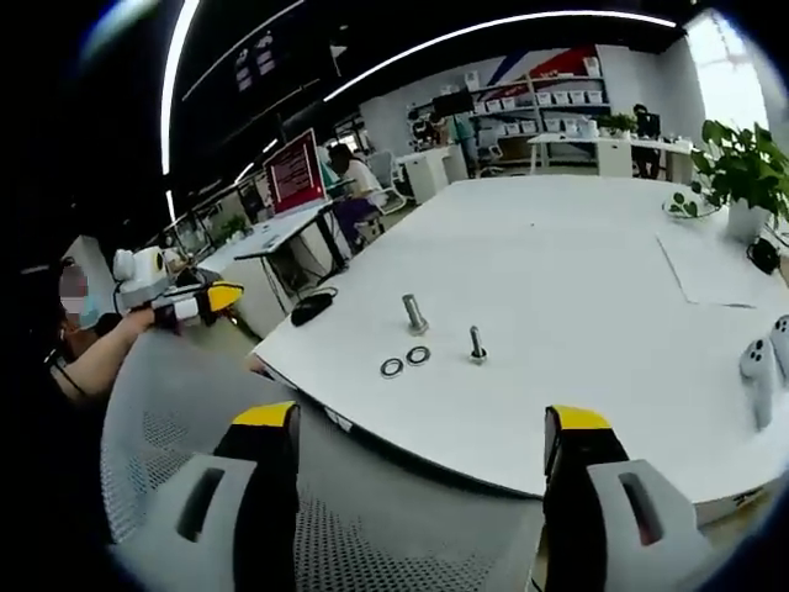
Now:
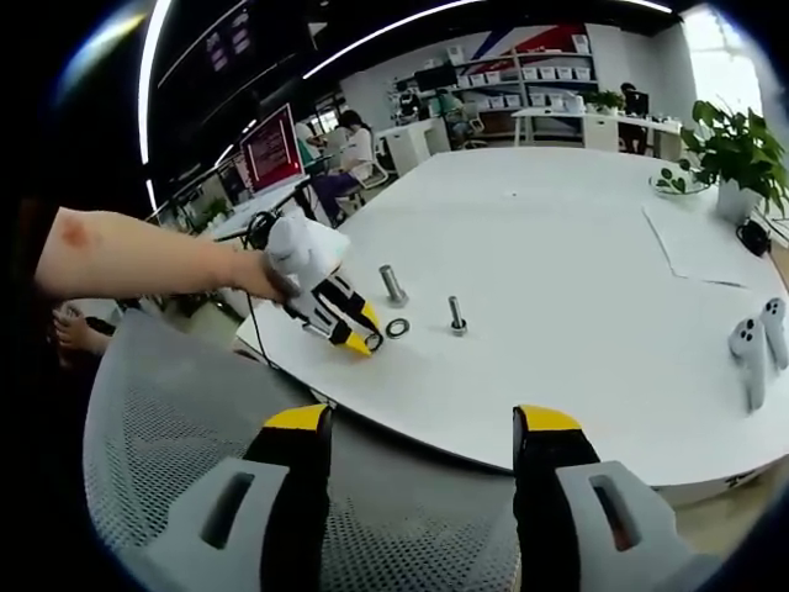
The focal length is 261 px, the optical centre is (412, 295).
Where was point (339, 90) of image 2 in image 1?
[358, 114]
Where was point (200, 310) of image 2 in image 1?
[216, 326]
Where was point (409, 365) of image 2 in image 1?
[430, 391]
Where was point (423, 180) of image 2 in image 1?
[443, 210]
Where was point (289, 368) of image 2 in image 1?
[305, 388]
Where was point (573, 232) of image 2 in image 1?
[589, 261]
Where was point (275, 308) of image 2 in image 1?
[293, 329]
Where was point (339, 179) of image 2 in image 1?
[358, 205]
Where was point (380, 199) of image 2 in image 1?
[400, 227]
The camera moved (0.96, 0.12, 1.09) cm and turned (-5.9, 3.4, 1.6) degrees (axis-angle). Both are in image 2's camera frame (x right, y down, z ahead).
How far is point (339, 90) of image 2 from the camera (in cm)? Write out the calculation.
Match in image 1: (358, 114)
Lens distortion: too large to triangulate
Depth: about 437.6 cm
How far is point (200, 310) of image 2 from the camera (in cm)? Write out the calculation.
Match in image 1: (216, 326)
Lens distortion: too large to triangulate
Depth: about 287.0 cm
